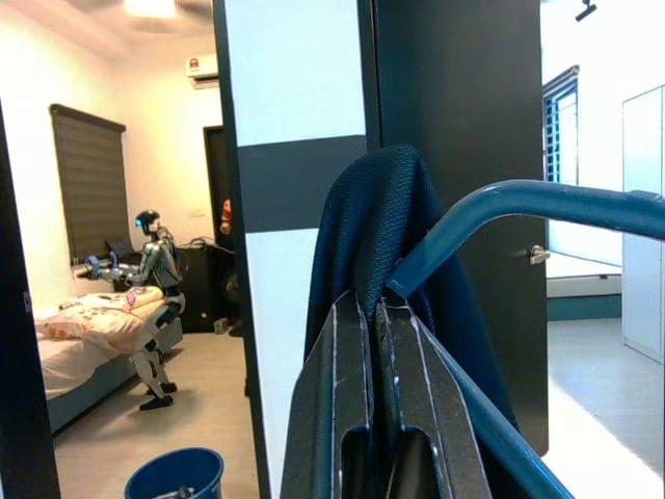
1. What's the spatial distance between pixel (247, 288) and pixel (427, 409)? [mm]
984 mm
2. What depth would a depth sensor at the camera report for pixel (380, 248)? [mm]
102 mm
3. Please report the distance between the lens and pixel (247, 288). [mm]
1024 mm
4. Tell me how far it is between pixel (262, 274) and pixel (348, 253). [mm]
914 mm
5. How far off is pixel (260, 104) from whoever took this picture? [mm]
1031 mm
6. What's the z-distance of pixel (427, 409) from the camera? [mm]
67 mm
